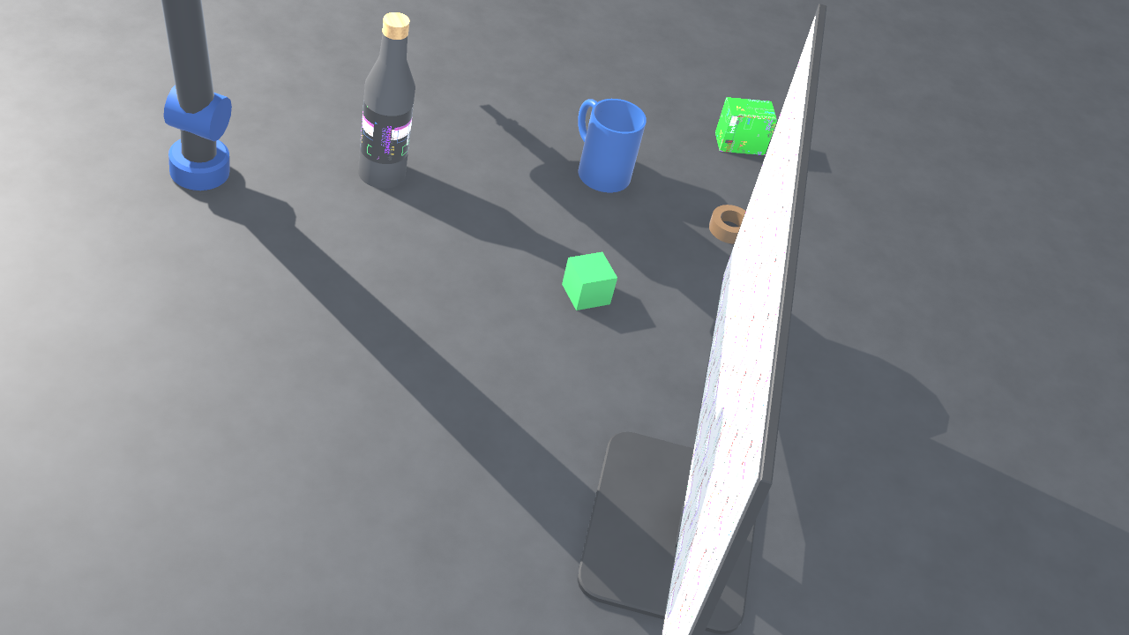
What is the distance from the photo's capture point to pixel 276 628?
1.270m

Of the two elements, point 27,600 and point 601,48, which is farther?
point 601,48

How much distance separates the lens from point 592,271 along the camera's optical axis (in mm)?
1610

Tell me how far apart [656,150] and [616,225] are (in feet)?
0.572

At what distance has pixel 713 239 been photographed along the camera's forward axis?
1.755m

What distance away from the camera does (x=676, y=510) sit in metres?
1.431

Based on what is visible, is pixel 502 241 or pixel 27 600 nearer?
pixel 27 600

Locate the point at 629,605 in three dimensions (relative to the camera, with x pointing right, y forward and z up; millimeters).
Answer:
(64, 1341, -282)

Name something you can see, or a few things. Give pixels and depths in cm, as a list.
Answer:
- bottle [387, 109]: 162.7 cm

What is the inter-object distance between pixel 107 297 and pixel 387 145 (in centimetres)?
37.8

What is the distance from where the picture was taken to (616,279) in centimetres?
161.0

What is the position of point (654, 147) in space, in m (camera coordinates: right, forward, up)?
(0.122, 1.866, 0.231)

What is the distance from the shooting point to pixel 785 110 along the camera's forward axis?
1.350 m

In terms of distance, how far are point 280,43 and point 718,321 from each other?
2.604 ft

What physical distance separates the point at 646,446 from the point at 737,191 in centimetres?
48.6

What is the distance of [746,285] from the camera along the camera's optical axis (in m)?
1.280

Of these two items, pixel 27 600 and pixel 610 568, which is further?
pixel 610 568

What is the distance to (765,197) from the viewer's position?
1.322 meters
